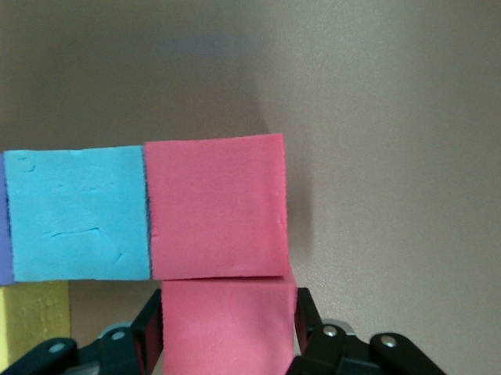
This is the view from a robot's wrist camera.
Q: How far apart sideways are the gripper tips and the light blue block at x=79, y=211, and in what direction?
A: Left: 63 millimeters
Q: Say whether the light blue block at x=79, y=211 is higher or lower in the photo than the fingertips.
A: Higher
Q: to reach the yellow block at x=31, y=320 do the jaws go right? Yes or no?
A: No
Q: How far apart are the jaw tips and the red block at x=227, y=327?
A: 31 millimeters
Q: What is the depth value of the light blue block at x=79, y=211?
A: 128 millimeters
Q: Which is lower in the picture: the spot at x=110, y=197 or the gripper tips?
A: The gripper tips
